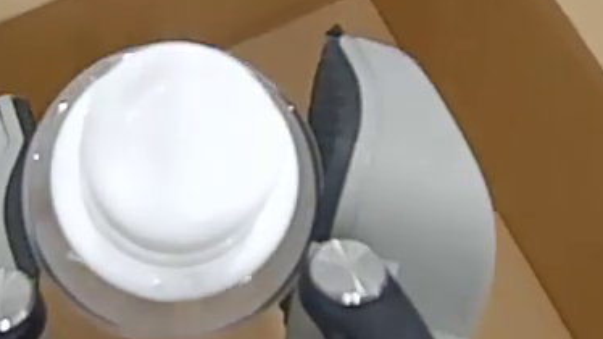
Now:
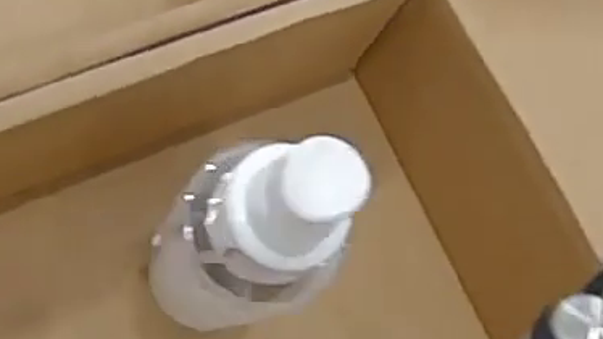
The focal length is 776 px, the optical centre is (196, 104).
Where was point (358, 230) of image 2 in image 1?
hidden
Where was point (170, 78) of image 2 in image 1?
out of view
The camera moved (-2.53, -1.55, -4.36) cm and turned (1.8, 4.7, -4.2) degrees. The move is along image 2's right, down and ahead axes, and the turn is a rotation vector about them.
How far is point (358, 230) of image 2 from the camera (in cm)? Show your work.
Same point in image 1: hidden, so can't triangulate
Depth by eye ≈ 27.8 cm
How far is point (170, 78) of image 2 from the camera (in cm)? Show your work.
Same point in image 1: out of view, so can't triangulate
Depth by eye ≈ 22.8 cm
